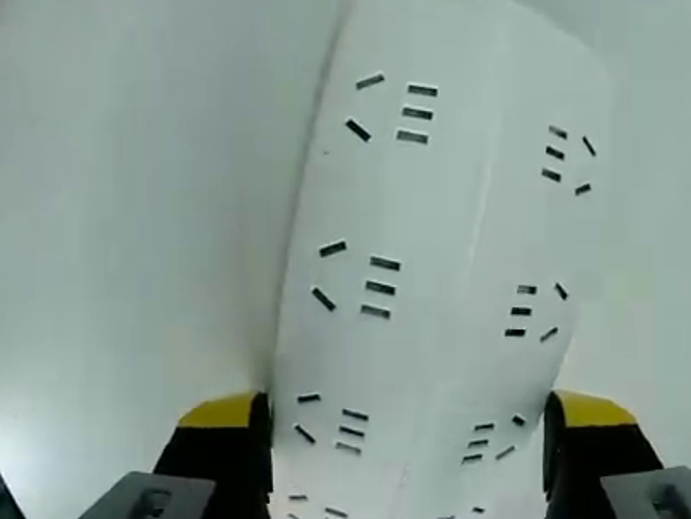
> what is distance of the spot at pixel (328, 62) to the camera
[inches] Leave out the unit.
4.5
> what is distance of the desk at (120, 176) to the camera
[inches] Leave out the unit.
5.0
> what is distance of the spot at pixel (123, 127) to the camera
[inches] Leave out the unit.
4.9
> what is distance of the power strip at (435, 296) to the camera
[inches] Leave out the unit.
3.4
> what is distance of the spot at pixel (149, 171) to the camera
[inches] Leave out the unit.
5.0
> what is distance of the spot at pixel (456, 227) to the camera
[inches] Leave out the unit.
3.3
